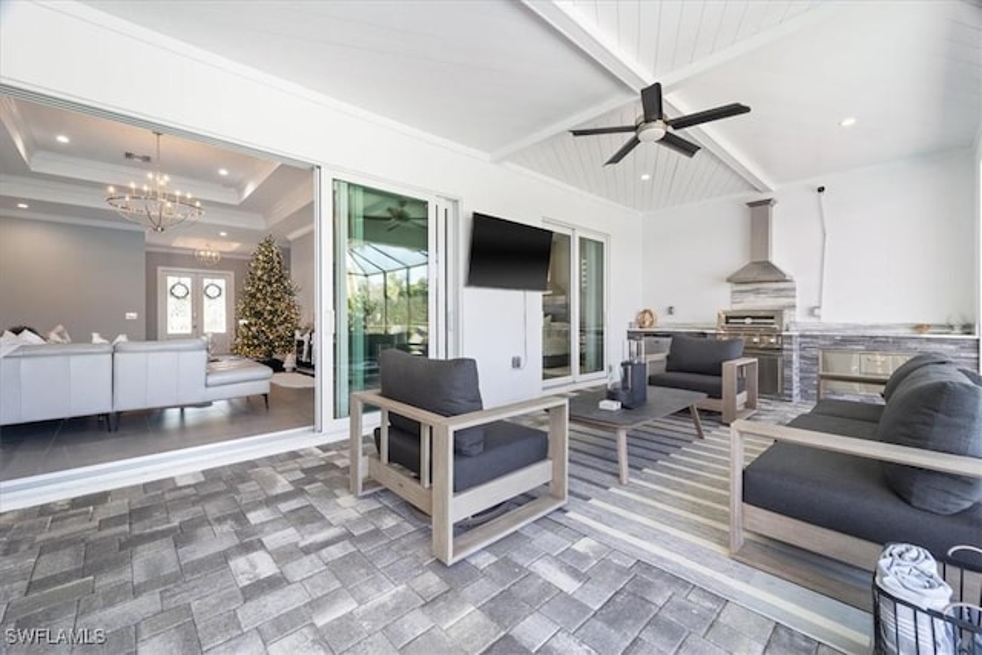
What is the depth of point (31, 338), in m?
3.983
